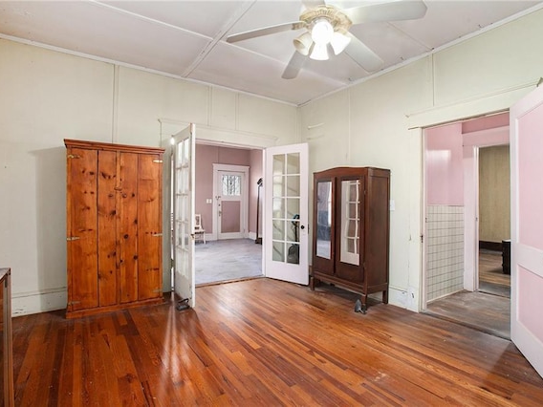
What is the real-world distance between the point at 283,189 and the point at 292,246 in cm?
91

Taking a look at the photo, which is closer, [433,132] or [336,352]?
[336,352]

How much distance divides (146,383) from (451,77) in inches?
154

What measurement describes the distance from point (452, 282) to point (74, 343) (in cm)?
452

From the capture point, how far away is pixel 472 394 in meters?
1.91

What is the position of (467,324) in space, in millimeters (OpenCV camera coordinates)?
(2009, 1237, 2972)

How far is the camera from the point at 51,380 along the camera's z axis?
2028mm

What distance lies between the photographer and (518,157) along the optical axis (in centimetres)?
245

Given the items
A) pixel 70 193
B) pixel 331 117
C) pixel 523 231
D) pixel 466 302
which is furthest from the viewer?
pixel 331 117

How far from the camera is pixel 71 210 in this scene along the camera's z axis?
3032 mm

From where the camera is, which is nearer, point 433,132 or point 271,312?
point 271,312

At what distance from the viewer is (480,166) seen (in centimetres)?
783

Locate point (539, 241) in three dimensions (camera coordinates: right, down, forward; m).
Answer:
(1.97, 0.28, 2.14)

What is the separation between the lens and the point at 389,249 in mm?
3647

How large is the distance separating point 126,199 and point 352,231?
2.70 meters

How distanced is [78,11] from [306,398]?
143 inches

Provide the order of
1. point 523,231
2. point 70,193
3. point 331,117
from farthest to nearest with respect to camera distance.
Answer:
point 331,117, point 70,193, point 523,231

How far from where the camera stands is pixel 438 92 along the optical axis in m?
3.17

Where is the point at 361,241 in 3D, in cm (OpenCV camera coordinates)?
(106, 45, 343)

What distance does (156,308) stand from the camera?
3.40 meters

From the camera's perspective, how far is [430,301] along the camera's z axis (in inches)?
146

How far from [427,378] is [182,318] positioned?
7.57 ft

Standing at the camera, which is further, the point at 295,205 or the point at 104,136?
the point at 295,205
